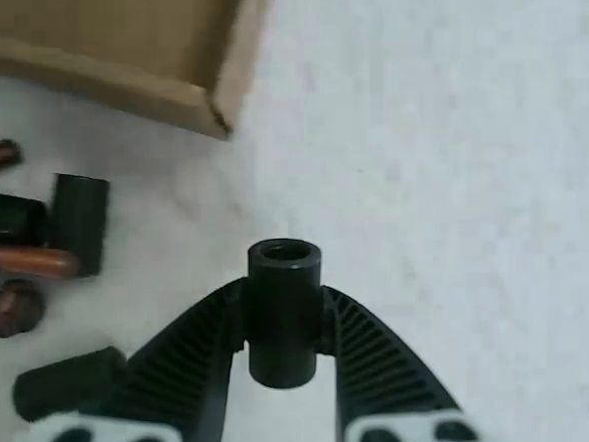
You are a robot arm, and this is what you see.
[request] What depth does the camera see the black sleeve at (283, 329) at, in centimeters?
[reply] 11.4
[request] Given 10 centimetres, is the surface at (496, 49) nearer the camera than that?
[reply] No
[request] Between the surface at (163, 189) and the black sleeve at (283, 329), what's the distance, in centimeters?
[reply] 8.0
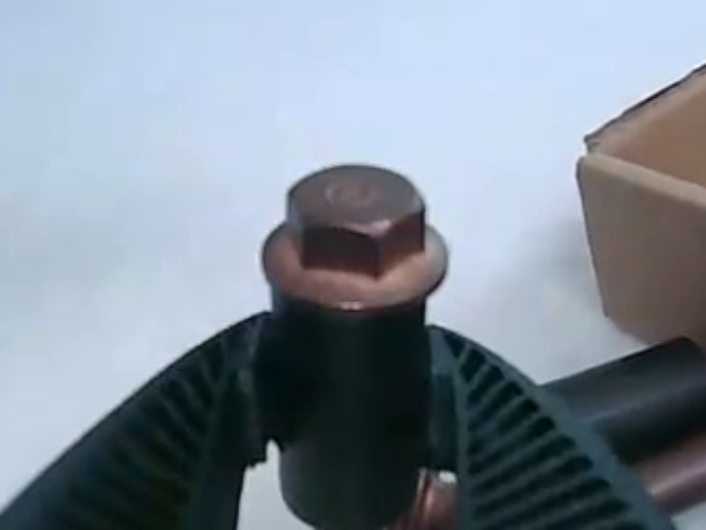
[request] What depth does the camera see the black sleeve at (346, 432) at, in centimeters?
[reply] 11.4
[request] Given 24 centimetres, is the surface at (229, 491) nearer the camera than that?
[reply] Yes
[request] Between the surface at (187, 376) and the black sleeve at (346, 432), what's the distance, in centimeters?
[reply] 2.0
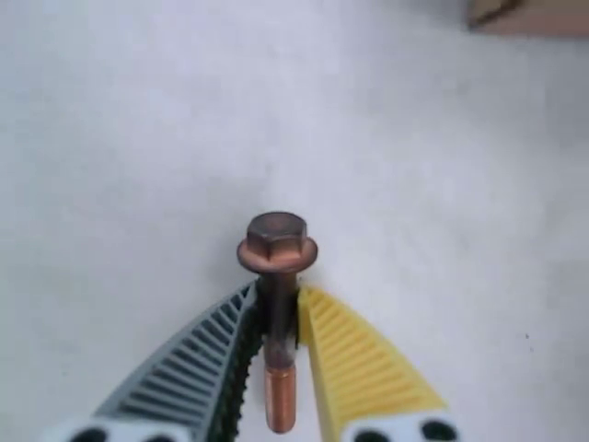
[request] What depth does the camera see the bolt at (277, 247) at, in centimeters?
[reply] 10.8
[request] Given 7 centimetres, is the surface at (488, 329) nearer the camera than that?
[reply] No
[request] Between the surface at (373, 253) and the bolt at (277, 247), what's the distance, in centimeters?
[reply] 4.0
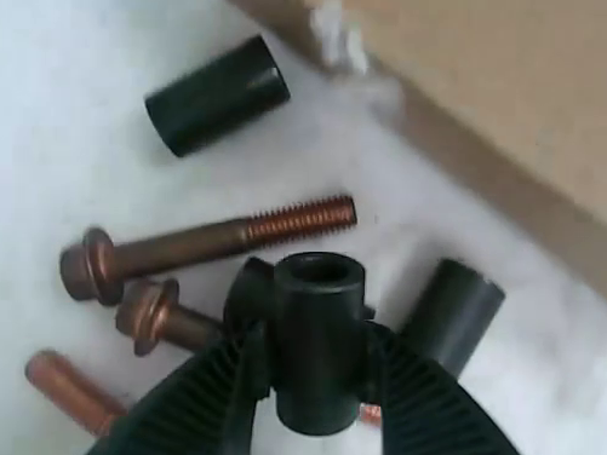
[request] What depth does the camera see the black sleeve at (320, 339) at, in centimeters?
[reply] 10.9
[request] Given 28 centimetres, is the loose bolts at (207, 246) nearer the camera than that?
[reply] Yes
[request] Between the surface at (85, 223) and the surface at (248, 420), what's the distance, in centimeters?
[reply] 7.7
